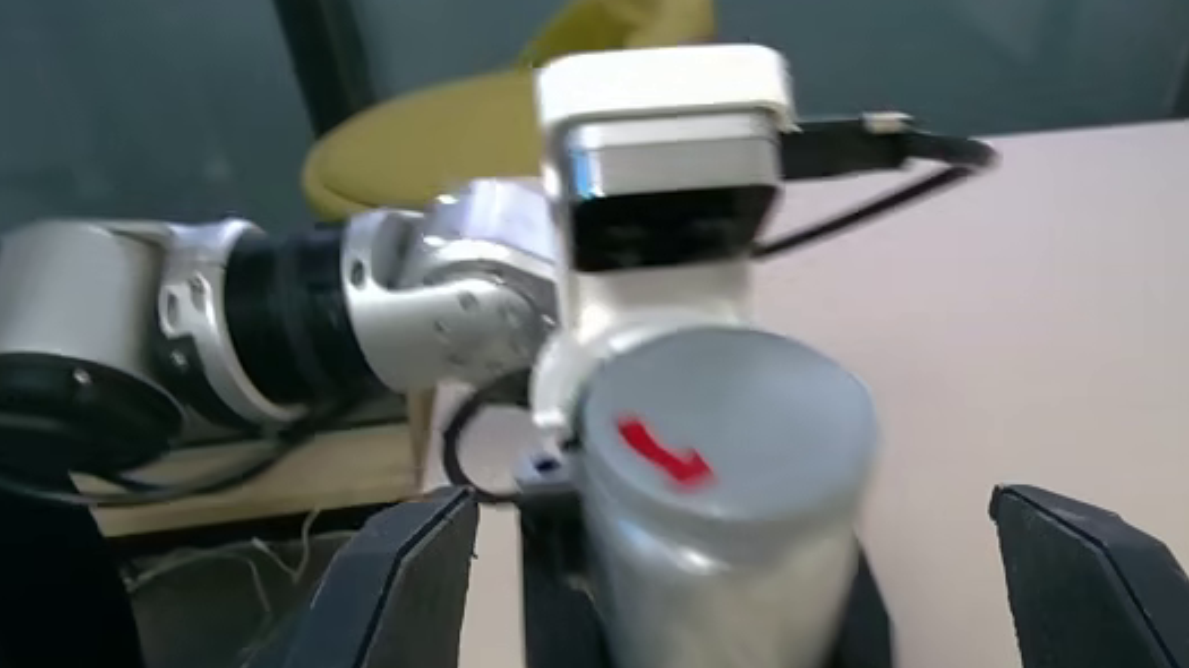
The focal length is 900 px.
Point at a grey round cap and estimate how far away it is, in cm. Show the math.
Pixel: (714, 426)
Opposite edges: (580, 431), (875, 431)
Apparent size = 875 - 580 = 295 px
Physical size ~ 4.9 cm
Depth = focal length * physical size / apparent size = 900 * 4.9 / 295 = 14.9 cm
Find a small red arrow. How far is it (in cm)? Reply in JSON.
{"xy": [689, 472], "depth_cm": 14.3}
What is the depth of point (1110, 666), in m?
0.092
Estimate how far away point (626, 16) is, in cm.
88.1
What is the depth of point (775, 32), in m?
1.262
